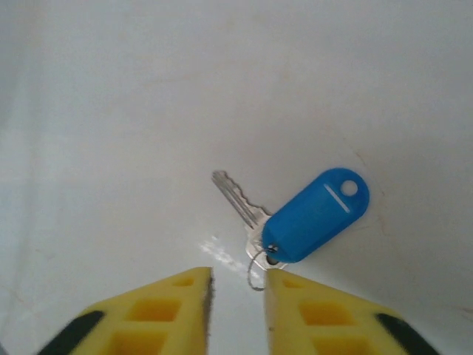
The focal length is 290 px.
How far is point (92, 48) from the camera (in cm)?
18.3
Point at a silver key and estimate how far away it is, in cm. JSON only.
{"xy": [255, 216], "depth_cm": 13.2}
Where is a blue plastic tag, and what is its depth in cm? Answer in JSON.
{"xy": [334, 200], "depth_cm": 11.1}
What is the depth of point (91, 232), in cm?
18.5
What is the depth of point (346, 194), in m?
0.112
